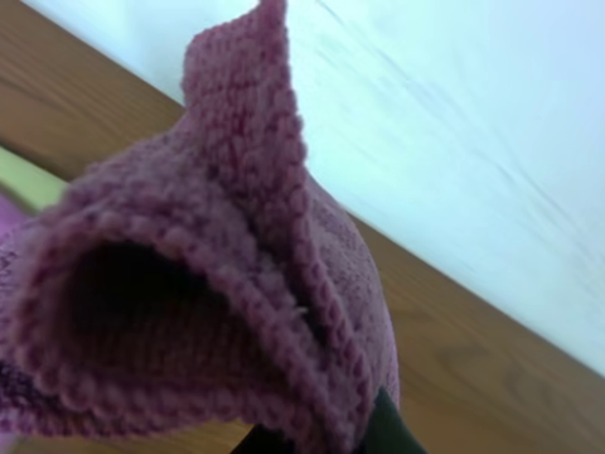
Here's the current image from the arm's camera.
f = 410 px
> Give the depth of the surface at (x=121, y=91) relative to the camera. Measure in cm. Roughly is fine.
34 centimeters
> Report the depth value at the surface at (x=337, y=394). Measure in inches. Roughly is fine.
3 inches
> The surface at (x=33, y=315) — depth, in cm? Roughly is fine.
6 centimeters
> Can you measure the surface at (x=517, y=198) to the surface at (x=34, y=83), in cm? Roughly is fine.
43 centimeters
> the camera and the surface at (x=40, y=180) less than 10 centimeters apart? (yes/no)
No
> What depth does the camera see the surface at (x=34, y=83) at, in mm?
302 millimeters
